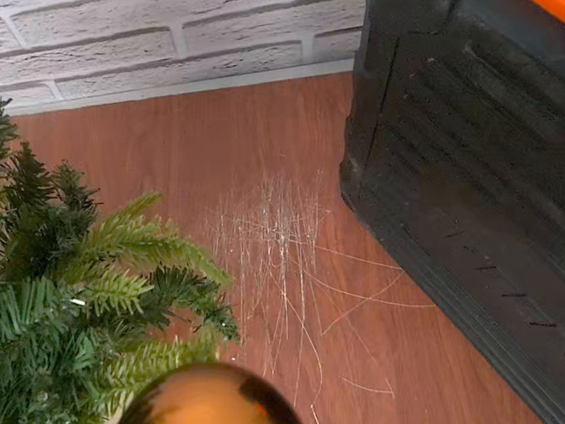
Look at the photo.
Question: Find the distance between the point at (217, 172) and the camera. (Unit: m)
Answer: About 0.456 m.

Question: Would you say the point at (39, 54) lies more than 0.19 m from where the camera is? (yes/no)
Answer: Yes.

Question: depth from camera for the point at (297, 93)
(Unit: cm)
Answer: About 47.1 cm.

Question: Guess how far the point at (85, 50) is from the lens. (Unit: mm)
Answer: About 452 mm.

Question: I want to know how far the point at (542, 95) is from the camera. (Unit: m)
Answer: About 0.174 m.

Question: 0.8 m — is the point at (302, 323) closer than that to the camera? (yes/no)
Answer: Yes.

